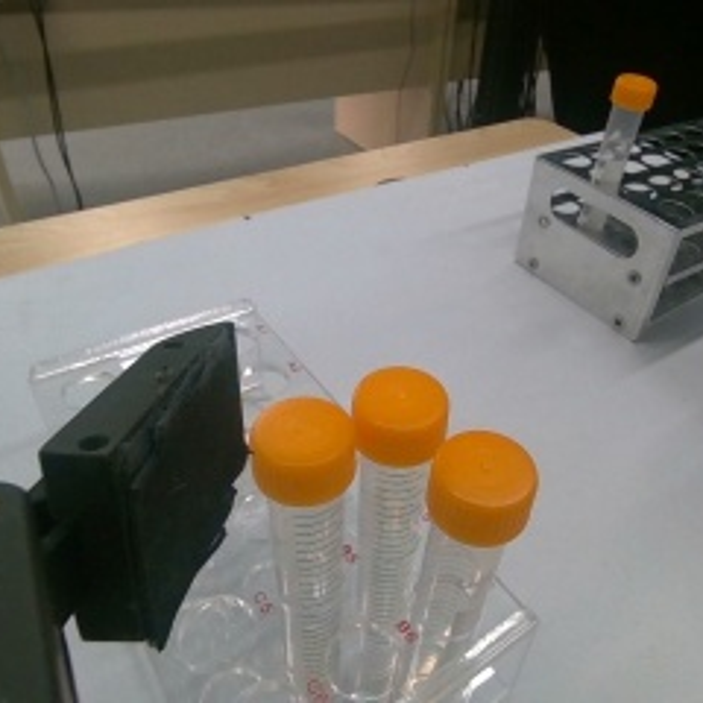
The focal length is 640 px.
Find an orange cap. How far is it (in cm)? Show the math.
Position in the image: (303, 446)
Edges: (301, 399), (301, 505)
Size in pixels = 505 − 399 = 106 px
Real size ≈ 2.1 cm
Distance from the camera = focal length × real size / size in pixels = 640 × 2.1 / 106 = 12.7 cm
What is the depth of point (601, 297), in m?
0.370
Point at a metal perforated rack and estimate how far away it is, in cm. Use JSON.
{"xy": [634, 270], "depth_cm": 34.5}
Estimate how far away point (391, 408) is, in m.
0.132
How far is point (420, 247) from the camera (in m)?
0.425
